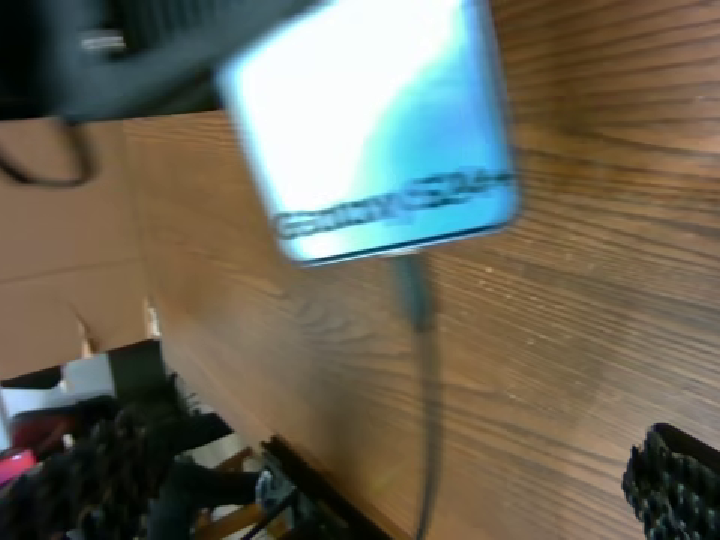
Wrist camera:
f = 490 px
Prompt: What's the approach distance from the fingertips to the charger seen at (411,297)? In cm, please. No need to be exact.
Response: 24 centimeters

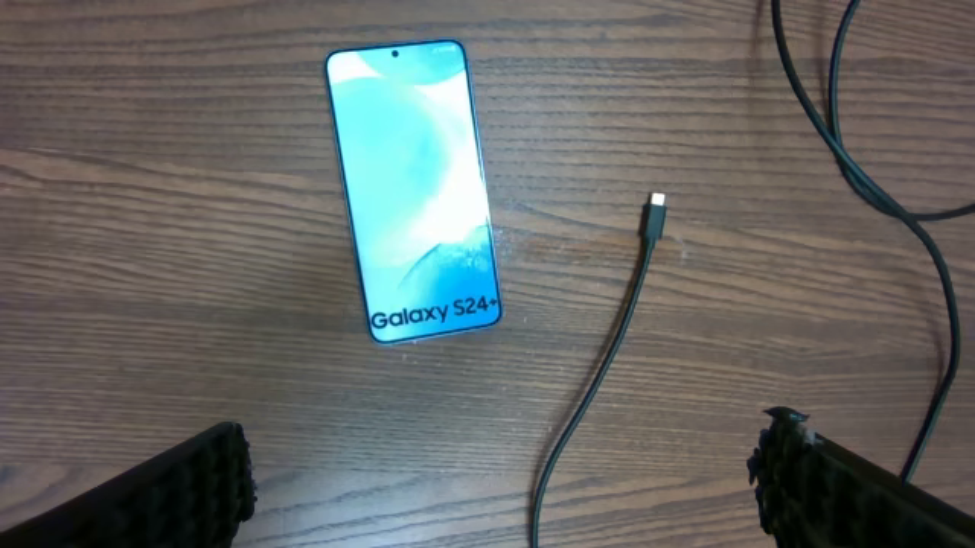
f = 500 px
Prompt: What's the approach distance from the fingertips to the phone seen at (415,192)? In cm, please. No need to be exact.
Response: 19 centimeters

